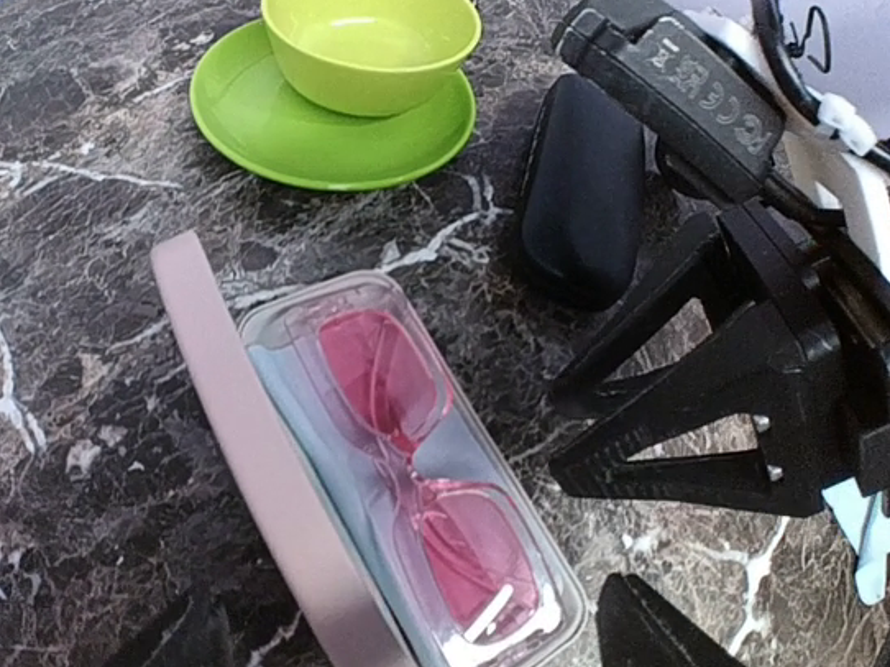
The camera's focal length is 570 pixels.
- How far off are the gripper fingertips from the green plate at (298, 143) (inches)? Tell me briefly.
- The green plate at (298, 143) is 9.1 in away.
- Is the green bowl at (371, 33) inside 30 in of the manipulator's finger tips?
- yes
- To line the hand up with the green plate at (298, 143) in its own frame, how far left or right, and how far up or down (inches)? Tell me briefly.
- It's 2.2 in to the left and 2.2 in up.
